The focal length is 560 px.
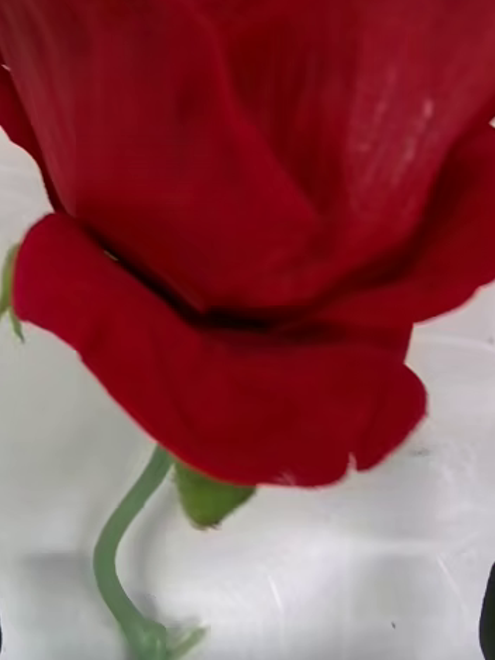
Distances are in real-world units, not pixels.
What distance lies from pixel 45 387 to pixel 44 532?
0.032 m

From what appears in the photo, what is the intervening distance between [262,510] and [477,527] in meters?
0.047

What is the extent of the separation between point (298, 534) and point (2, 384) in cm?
7.1

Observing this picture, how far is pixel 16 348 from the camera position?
0.114m

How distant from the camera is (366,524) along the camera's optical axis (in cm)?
12.2

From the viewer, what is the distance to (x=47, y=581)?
0.120 m

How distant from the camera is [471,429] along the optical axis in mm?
121

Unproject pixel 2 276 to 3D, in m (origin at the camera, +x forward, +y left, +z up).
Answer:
(0.113, 0.051, 0.011)

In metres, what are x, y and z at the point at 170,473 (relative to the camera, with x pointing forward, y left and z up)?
(0.119, 0.016, -0.031)

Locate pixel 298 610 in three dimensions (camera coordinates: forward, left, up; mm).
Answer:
(123, -11, -61)

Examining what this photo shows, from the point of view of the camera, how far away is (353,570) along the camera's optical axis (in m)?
0.123

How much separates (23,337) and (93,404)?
0.020 m

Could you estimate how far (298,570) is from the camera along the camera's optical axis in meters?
0.122

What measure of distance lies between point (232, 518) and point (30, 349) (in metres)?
0.056

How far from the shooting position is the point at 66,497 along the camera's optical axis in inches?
4.65

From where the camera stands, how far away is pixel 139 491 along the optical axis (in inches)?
4.67

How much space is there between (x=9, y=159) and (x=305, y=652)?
0.123 meters

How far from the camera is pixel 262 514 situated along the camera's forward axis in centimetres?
12.1
